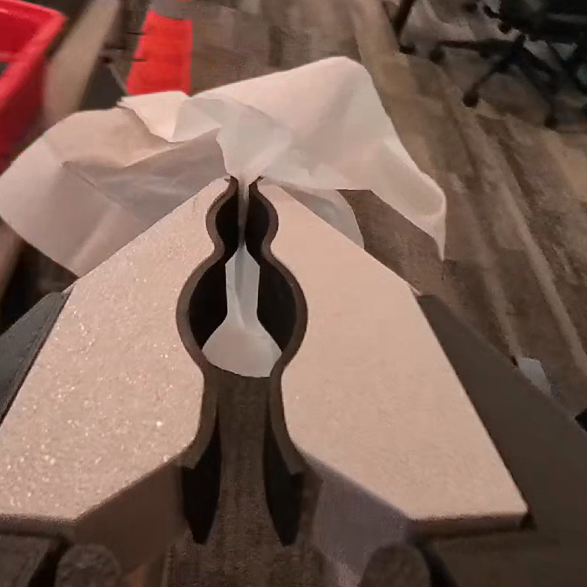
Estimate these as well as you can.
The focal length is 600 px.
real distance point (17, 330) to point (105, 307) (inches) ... 0.5
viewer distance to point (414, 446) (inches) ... 3.0
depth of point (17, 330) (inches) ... 3.3
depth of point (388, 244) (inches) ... 75.8
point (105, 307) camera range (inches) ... 3.5
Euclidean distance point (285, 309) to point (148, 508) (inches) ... 1.6
